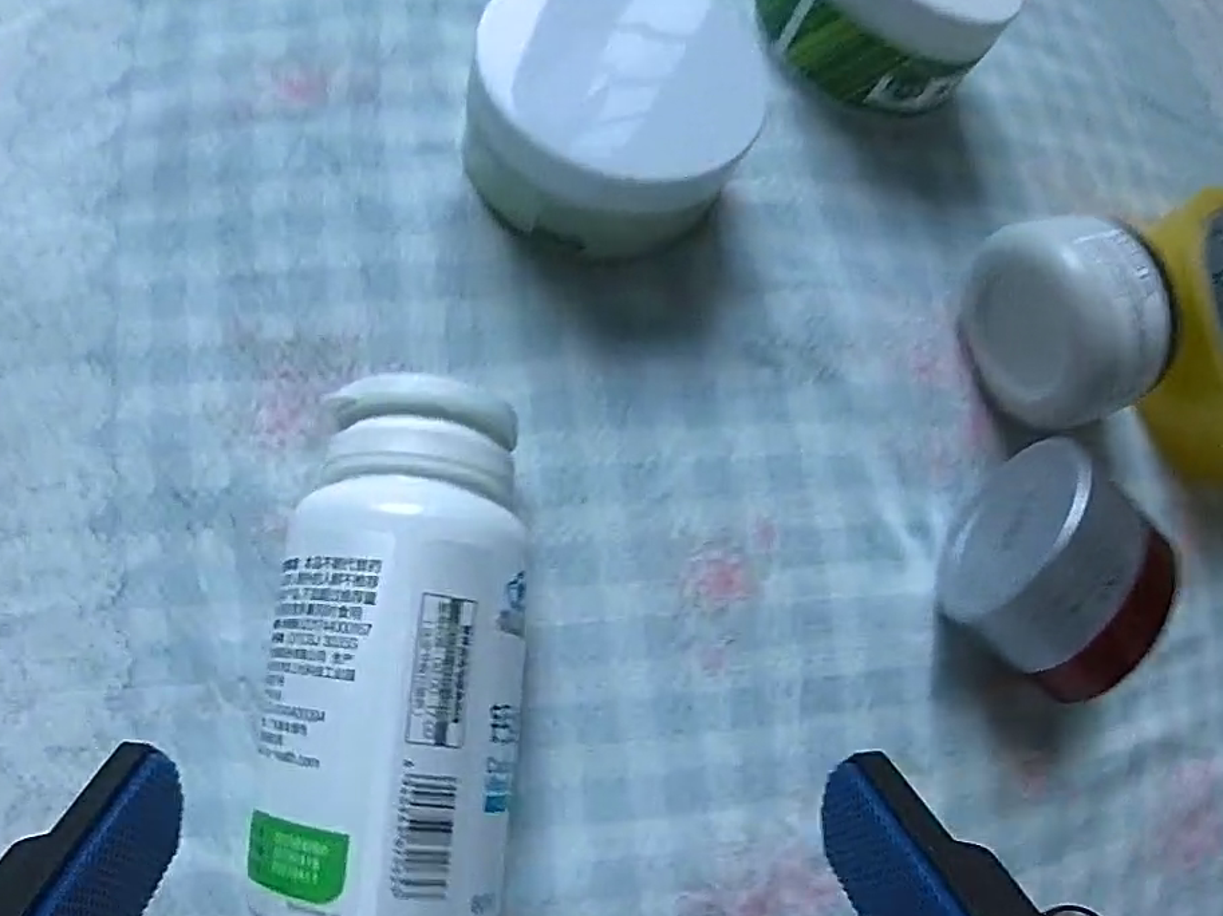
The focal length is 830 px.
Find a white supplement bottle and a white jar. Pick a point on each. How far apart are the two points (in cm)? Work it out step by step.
White supplement bottle: at (389, 710), depth ≈ 13.2 cm
White jar: at (612, 81), depth ≈ 15.7 cm
Gap in the image plane ≈ 13.2 cm
Depth gap = 15.7 - 13.2 = 2.5 cm
Straight-line distance = √(gap in the image plane² + depth gap²) = √(13.2² + 2.5²) = 13.4 cm
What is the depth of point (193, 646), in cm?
17.3
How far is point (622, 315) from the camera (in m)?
0.191
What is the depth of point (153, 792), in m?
0.100
